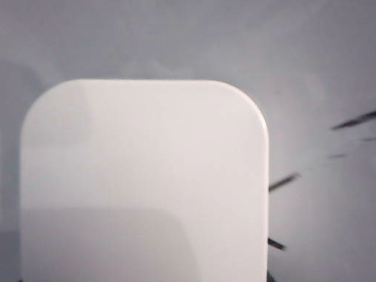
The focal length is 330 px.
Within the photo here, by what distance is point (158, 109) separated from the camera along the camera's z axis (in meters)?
0.087

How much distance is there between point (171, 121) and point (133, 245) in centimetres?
3.4

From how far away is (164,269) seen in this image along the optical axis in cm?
8.6

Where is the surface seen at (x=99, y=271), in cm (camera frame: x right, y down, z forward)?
(-2.3, 3.4, 8.5)

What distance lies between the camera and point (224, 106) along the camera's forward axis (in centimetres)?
8.7

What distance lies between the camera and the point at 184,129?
0.086 metres

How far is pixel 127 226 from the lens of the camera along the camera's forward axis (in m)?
0.086

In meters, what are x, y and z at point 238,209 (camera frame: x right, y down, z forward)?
(0.013, 0.018, 0.087)

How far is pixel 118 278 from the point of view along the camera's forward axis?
86mm

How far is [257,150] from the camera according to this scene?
0.087 metres

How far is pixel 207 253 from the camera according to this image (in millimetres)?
86

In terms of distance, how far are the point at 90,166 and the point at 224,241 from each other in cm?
4.0

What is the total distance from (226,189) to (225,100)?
2.3 cm

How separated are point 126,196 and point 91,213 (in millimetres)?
10
